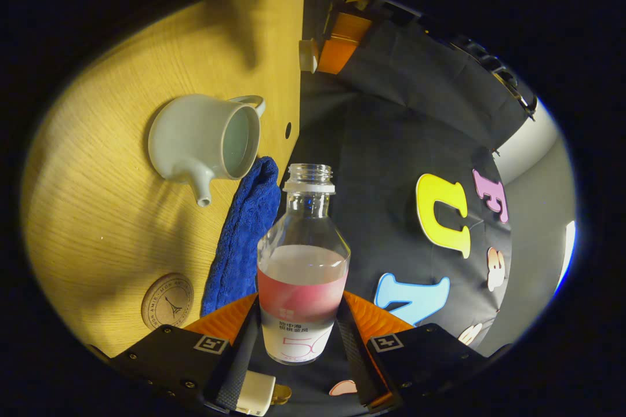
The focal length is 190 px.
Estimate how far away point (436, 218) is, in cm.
49.5
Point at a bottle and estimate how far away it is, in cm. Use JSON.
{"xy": [302, 247], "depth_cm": 9.0}
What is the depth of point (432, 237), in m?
0.475
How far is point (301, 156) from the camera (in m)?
0.599
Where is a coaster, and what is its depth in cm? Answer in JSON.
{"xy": [168, 297], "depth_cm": 13.0}
